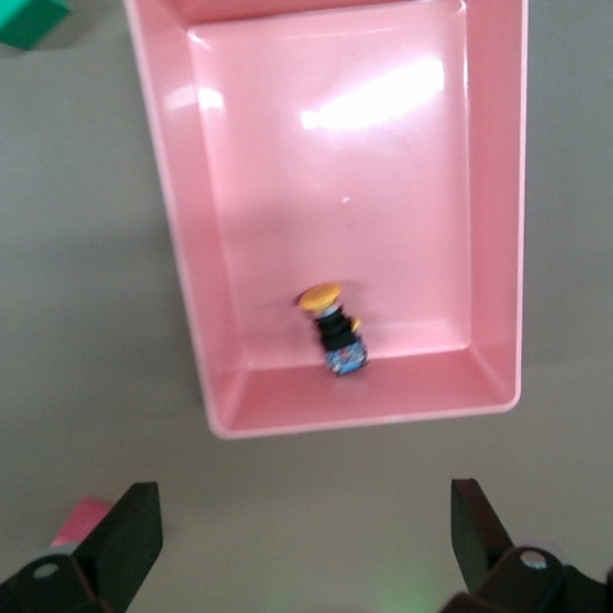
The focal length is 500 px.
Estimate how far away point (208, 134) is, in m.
0.41
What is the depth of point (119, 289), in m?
0.45
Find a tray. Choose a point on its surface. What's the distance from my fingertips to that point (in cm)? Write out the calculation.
Where the fingertips would meet: at (306, 488), depth ~ 16.4 cm
Tray: at (496, 190), depth ~ 37.0 cm
Forward = object depth - fingertip depth = 37.0 - 16.4 = 20.6 cm
Right of the fingertips ~ 12.9 cm
Down from the fingertips ~ -14.8 cm
Distance = sqrt(forward**2 + right**2 + down**2) = sqrt(20.6**2 + 12.9**2 + (-14.8)**2) = 28.5 cm
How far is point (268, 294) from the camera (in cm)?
45.4
